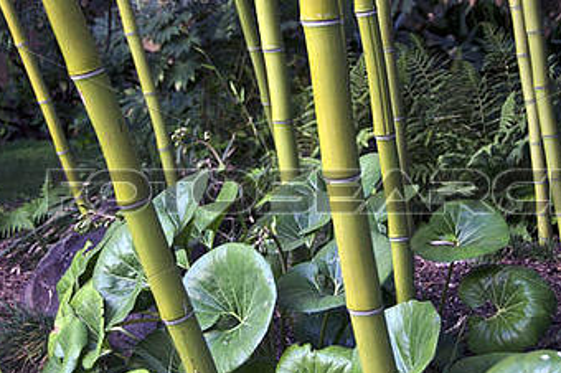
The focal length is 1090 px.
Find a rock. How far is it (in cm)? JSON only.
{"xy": [55, 271], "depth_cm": 294.6}
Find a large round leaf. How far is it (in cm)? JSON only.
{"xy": [231, 301], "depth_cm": 215.6}
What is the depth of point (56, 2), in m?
1.79
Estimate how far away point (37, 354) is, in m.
2.50
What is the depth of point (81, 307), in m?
2.23
